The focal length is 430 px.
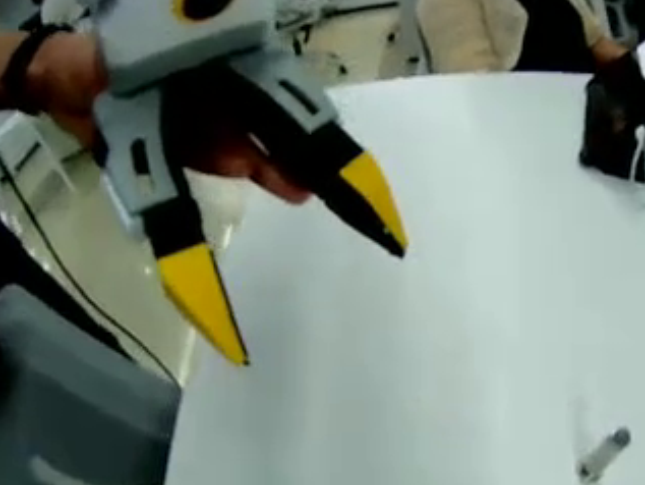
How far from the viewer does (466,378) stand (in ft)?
0.794

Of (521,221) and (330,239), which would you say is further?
(330,239)

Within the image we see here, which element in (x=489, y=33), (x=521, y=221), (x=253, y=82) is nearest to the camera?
(x=253, y=82)

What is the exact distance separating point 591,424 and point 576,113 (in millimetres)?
391

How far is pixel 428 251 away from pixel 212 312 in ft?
0.718

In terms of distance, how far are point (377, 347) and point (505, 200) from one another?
0.582 ft

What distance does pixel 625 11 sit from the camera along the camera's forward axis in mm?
1449

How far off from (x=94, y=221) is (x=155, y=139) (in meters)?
2.578

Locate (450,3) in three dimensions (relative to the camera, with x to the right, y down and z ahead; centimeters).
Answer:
(22.1, -51.3, 77.3)

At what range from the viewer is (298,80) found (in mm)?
194

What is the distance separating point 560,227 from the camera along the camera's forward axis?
1.016ft

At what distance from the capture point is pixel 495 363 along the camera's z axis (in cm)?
24.3

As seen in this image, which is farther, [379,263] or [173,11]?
[379,263]

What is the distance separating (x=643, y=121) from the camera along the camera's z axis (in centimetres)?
29.1

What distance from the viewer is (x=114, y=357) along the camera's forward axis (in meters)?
0.278

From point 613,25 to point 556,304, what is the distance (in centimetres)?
204.9

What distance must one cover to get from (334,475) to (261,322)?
13.3 centimetres

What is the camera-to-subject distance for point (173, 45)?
0.156 m

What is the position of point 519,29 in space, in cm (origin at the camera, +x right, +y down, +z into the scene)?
(36.4, -46.5, 74.8)

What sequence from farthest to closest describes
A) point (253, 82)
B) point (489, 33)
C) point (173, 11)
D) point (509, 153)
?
point (489, 33)
point (509, 153)
point (253, 82)
point (173, 11)

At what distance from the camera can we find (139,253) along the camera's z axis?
1.929 m

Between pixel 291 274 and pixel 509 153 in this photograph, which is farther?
pixel 509 153

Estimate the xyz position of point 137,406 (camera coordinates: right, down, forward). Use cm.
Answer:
(-14.3, 10.8, 28.0)
